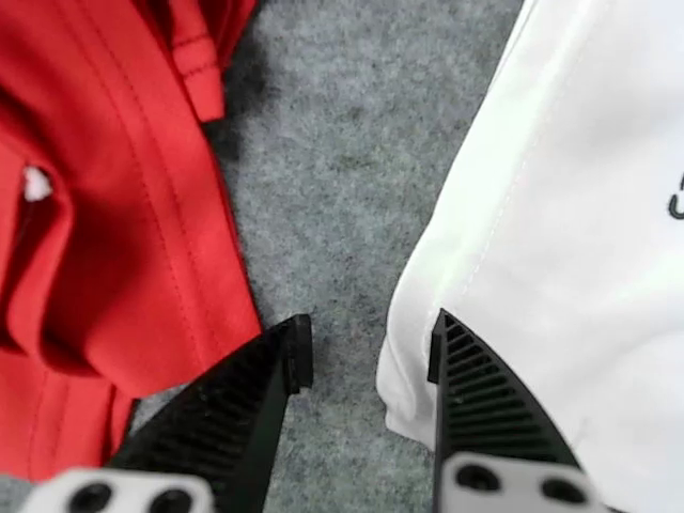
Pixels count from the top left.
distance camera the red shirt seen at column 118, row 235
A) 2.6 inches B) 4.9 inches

B) 4.9 inches

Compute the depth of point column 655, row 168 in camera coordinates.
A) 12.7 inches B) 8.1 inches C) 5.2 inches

C) 5.2 inches

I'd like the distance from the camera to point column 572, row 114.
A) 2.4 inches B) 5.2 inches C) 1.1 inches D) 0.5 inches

B) 5.2 inches

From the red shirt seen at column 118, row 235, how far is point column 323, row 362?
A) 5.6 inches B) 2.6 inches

B) 2.6 inches

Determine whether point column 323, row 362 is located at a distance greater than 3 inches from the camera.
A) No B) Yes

B) Yes

